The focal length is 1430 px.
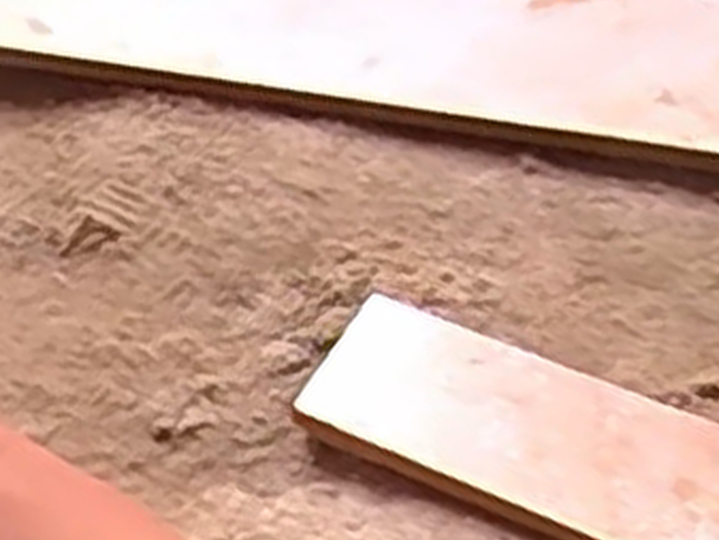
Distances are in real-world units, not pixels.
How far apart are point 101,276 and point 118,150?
5.0 cm

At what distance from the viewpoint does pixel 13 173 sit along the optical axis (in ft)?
1.437

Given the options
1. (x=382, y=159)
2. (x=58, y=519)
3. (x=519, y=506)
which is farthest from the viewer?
(x=382, y=159)

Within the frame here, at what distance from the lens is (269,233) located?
0.413 meters

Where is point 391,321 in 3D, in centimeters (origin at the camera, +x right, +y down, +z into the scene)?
(0.9, 1.4, 38.1)

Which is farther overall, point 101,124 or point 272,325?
point 101,124

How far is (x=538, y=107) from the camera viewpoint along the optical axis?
43.8 cm

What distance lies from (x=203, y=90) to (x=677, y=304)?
0.161 m

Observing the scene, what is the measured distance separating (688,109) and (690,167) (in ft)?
0.065

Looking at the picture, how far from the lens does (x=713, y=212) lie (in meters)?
0.424

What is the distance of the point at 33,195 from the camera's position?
0.430 metres

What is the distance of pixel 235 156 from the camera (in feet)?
1.420

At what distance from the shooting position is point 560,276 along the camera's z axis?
405mm

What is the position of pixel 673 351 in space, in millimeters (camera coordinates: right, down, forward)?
(85, 22, 387)

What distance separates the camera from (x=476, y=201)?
0.422 metres

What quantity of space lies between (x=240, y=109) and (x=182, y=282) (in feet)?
0.230

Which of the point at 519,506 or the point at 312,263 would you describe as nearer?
the point at 519,506

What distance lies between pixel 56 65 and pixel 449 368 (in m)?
0.176

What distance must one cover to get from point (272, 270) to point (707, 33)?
0.566ft

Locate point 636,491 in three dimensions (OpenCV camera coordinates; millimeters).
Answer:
(66, 53, 341)

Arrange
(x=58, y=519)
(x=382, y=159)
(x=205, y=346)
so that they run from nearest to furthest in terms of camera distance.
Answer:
(x=58, y=519), (x=205, y=346), (x=382, y=159)

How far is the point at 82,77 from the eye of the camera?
1.493 ft
